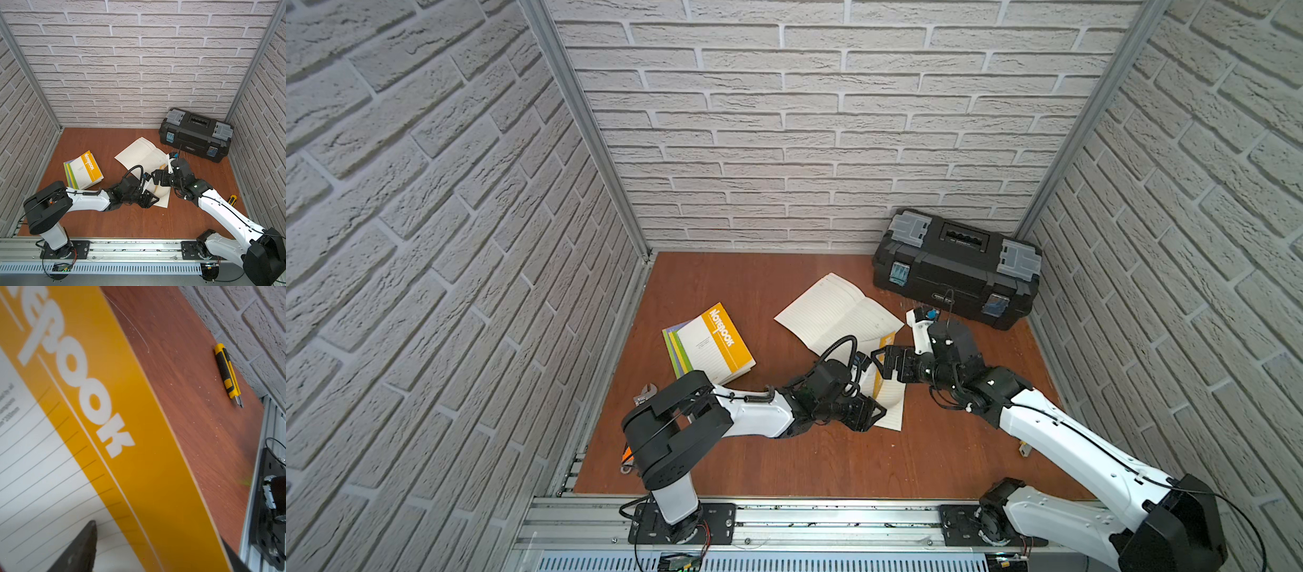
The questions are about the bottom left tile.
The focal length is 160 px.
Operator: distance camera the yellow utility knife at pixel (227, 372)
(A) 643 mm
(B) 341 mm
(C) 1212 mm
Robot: (B) 341 mm
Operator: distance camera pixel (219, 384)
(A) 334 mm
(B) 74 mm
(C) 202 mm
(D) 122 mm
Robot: (A) 334 mm
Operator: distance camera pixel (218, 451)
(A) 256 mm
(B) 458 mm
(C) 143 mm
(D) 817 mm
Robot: (A) 256 mm
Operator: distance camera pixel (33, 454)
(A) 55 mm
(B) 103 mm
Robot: (B) 103 mm
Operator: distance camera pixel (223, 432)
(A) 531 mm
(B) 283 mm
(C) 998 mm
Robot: (B) 283 mm
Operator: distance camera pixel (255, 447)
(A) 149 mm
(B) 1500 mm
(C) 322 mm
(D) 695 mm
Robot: (C) 322 mm
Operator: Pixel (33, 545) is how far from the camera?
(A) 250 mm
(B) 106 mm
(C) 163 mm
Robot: (B) 106 mm
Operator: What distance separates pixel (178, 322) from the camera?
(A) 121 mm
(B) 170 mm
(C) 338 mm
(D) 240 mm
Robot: (C) 338 mm
